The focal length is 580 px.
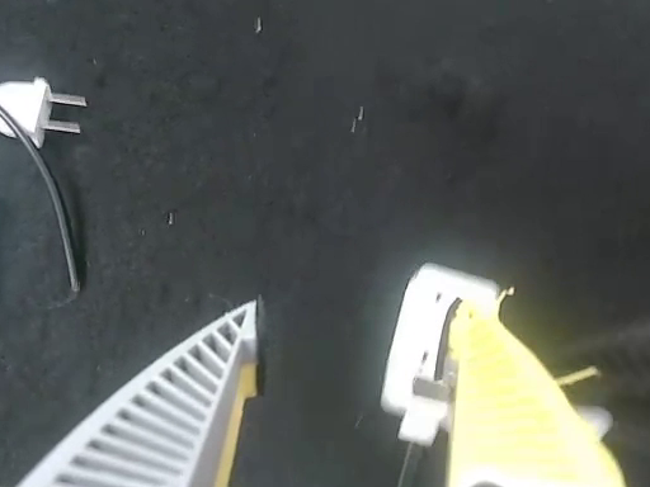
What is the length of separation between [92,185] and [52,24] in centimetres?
7.9

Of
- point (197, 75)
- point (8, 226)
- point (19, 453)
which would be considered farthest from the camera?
point (197, 75)

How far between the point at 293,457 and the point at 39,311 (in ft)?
0.333

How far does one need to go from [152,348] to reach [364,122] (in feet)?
0.404

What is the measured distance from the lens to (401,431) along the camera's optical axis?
0.200 m

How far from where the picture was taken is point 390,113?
245mm

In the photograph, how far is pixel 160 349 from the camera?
203mm

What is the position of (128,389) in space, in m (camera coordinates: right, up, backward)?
(-0.032, -0.024, -0.094)

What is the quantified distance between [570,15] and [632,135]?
6.6 cm

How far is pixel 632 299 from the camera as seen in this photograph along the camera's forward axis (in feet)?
0.739

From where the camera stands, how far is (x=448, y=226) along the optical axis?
229 mm

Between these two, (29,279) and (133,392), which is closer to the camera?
(133,392)

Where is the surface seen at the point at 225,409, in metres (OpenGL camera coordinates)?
(-0.017, -0.028, -0.098)

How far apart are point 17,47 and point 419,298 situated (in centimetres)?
19.3

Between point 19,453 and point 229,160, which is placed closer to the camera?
point 19,453

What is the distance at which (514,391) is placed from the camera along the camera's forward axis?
0.293ft

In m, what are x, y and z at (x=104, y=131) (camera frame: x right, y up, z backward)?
(-0.088, 0.045, -0.229)

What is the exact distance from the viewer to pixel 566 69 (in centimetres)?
26.2

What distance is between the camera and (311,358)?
20.7 centimetres

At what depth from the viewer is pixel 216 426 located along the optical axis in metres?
0.093

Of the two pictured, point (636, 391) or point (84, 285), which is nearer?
point (636, 391)

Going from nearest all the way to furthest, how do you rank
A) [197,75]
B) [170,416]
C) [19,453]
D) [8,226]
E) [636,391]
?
[170,416] → [636,391] → [19,453] → [8,226] → [197,75]

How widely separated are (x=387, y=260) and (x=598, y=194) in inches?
3.72
